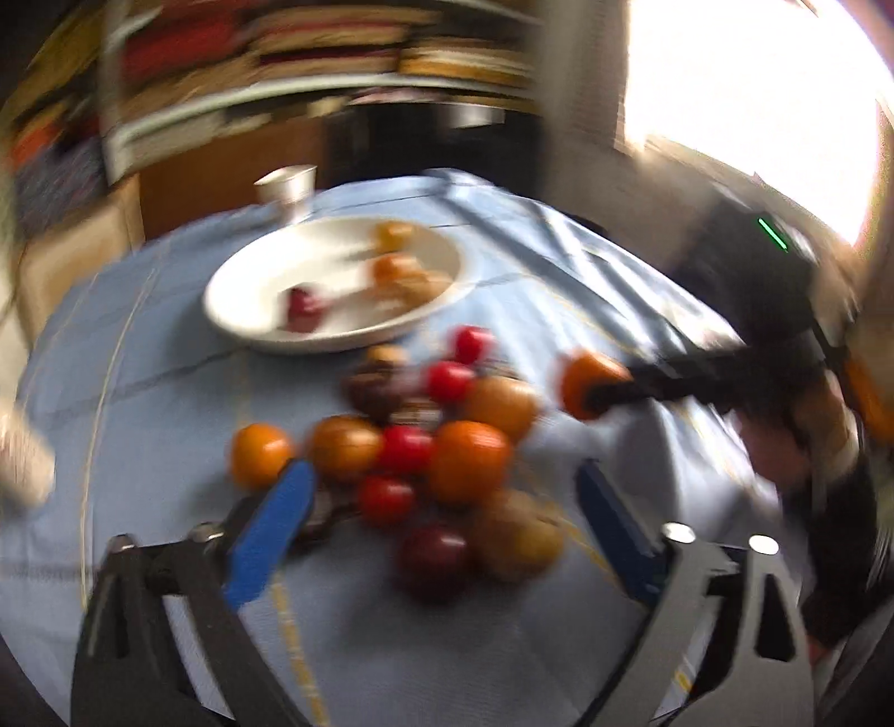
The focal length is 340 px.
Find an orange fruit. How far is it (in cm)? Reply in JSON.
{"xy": [470, 460], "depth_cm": 15.9}
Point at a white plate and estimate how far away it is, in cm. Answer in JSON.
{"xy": [327, 256], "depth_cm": 37.5}
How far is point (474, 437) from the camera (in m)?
0.166
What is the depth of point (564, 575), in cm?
14.6
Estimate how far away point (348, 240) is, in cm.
39.7
